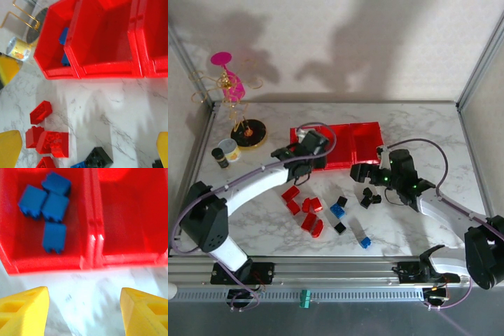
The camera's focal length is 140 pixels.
Operator: For the fingertips to meet the black brick near (97, 157), what sideways, vertical and forward/back shift is required?
Robot: 1.3 cm right, 11.4 cm down and 7.3 cm forward, gripper frame.
